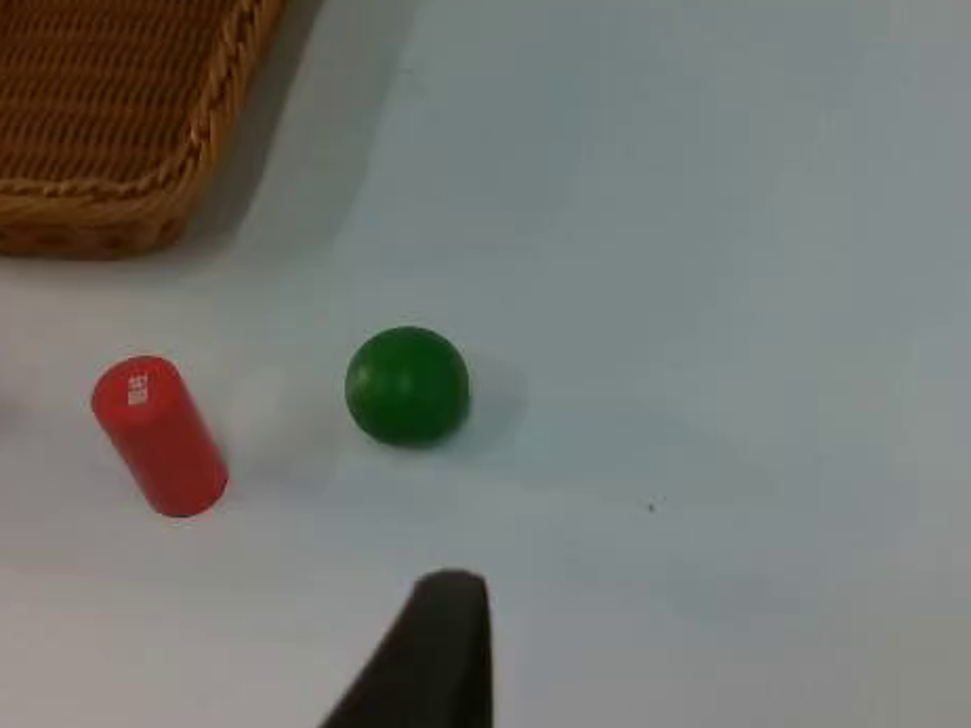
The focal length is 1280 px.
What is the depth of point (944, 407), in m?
0.464
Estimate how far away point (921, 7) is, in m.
0.609
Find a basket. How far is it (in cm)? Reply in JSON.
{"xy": [87, 7], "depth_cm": 63.0}
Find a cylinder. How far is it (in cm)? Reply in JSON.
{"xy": [160, 436], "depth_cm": 41.5}
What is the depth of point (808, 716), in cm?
39.5
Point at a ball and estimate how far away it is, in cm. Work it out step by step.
Position in the image: (404, 388)
Opposite edges: (345, 388), (469, 388)
Size in pixels = 469 - 345 = 124 px
True size ~ 4.3 cm
Distance from the camera = focal length * true size / size in pixels = 1280 * 4.3 / 124 = 44.4 cm
